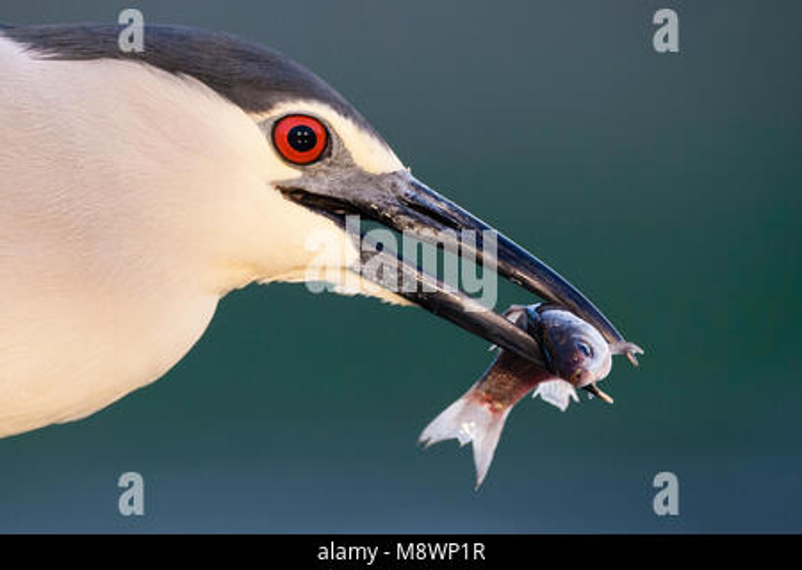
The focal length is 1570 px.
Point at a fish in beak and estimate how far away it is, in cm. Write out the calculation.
Location: (524, 376)
Endpoints: (426, 446), (596, 330)
Apparent size = √((596 − 426)² + (446 − 330)²) = 206 px
Actual size ≈ 5.1 cm
Distance from the camera = focal length × actual size / apparent size = 1570 × 5.1 / 206 = 38.9 cm
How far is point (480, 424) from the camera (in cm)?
39.3
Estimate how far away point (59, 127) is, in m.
0.331
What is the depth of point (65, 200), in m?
0.328
